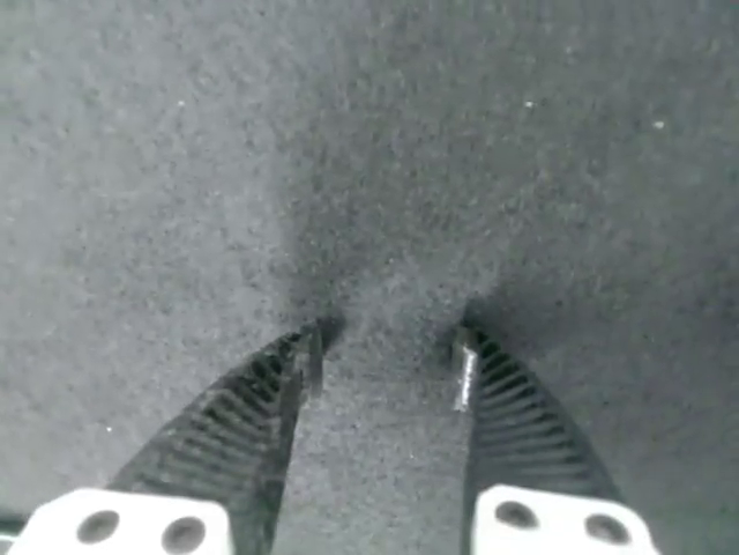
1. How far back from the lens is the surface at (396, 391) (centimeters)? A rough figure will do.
13 centimetres
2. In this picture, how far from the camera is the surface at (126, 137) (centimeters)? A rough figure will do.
11 centimetres
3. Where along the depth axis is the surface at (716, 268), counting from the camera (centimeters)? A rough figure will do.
11 centimetres
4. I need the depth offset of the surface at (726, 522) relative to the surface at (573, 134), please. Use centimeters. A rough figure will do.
3 centimetres
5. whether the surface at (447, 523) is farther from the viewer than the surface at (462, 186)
Yes
